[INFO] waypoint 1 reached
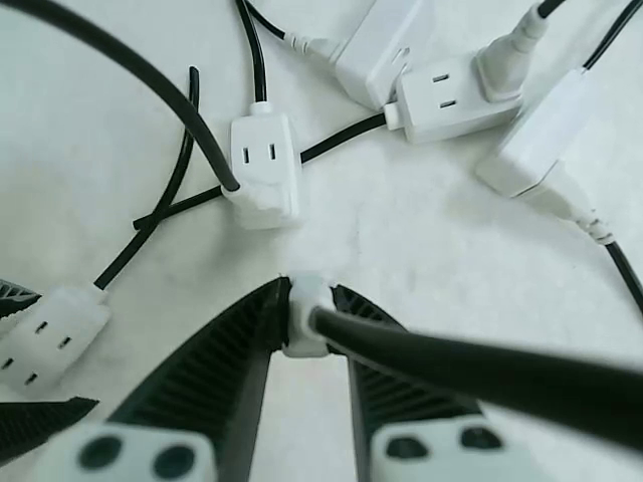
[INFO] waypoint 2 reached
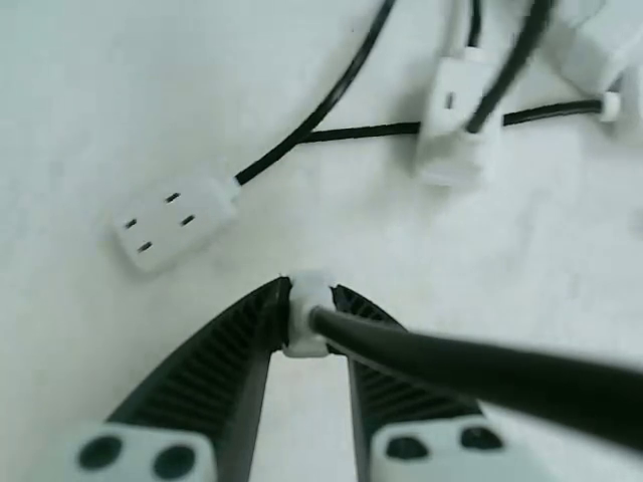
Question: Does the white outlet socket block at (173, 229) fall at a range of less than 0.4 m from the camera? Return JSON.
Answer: {"estimate": true}

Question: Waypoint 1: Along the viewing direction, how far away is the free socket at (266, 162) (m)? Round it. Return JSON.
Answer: {"estimate_m": 0.20}

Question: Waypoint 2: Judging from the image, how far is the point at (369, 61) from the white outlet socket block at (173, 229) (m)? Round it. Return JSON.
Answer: {"estimate_m": 0.12}

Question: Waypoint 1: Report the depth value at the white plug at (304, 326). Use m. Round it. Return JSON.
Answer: {"estimate_m": 0.12}

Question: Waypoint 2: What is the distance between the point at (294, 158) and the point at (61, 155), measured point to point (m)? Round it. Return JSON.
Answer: {"estimate_m": 0.12}

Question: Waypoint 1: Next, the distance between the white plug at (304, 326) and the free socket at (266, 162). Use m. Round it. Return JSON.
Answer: {"estimate_m": 0.09}

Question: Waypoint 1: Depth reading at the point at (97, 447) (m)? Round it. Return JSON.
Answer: {"estimate_m": 0.07}

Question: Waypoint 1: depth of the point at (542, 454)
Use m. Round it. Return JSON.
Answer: {"estimate_m": 0.19}

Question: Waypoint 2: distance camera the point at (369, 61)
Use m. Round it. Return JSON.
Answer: {"estimate_m": 0.21}

